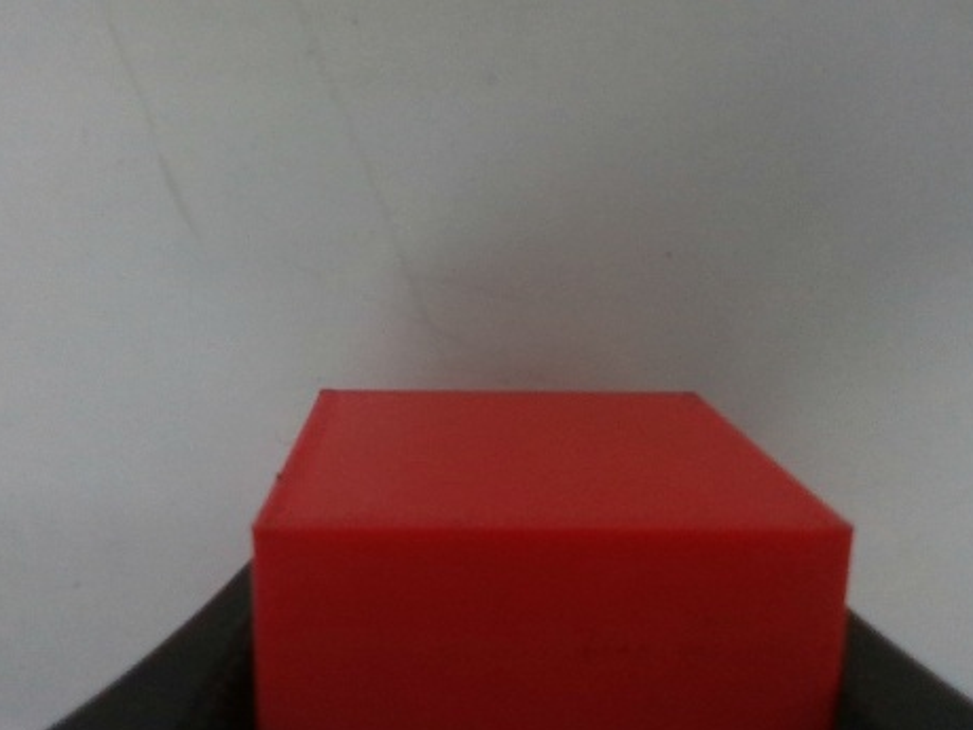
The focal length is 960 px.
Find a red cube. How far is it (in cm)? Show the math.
Location: (553, 566)
Opposite edges: (254, 575), (847, 575)
Size in the image = 847 - 254 = 593 px
True size ~ 5.4 cm
Distance from the camera = focal length * true size / size in the image = 960 * 5.4 / 593 = 8.7 cm
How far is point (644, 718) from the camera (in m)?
0.089
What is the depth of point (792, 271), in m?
0.138
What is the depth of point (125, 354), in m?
0.137
